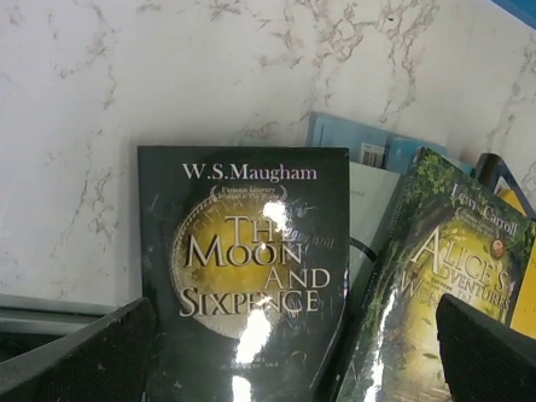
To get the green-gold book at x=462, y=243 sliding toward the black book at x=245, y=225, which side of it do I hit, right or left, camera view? right
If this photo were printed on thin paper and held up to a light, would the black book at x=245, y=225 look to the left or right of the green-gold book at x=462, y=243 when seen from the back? right
